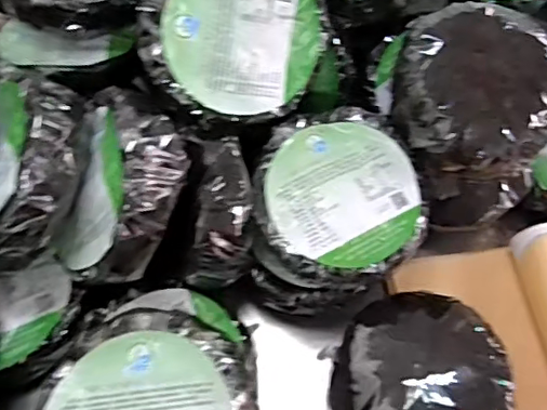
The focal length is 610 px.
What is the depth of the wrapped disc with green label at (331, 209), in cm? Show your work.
Edges: (342, 107), (342, 288)
Actual size ~ 18.7 cm
Apparent size = 288 - 107 = 181 px
Distance = focal length * actual size / apparent size = 610 * 18.7 / 181 = 63.0 cm
